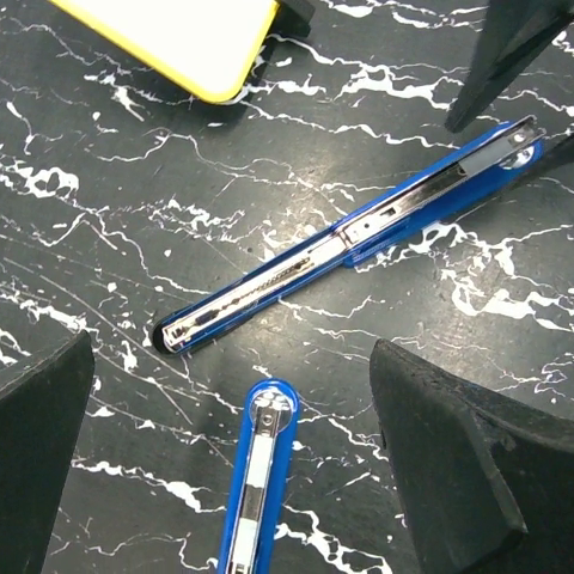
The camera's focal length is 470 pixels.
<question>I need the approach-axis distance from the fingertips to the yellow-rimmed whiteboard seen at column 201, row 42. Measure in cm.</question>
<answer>24.2 cm</answer>
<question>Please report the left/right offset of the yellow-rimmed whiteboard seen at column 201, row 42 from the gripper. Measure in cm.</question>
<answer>left 2.2 cm</answer>
